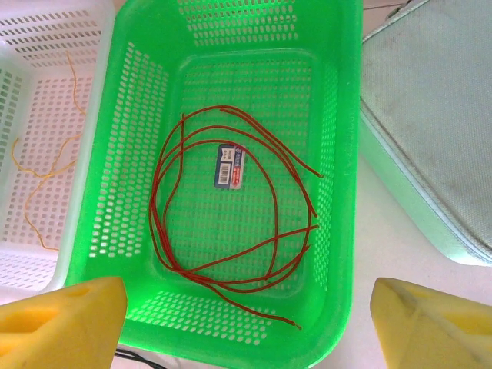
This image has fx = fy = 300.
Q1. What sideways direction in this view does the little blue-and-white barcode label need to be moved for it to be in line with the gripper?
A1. Right.

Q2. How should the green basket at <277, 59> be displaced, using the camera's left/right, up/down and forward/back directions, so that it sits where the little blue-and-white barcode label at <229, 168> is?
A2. Left by 6.0 cm, then down by 13.8 cm, then back by 1.2 cm.

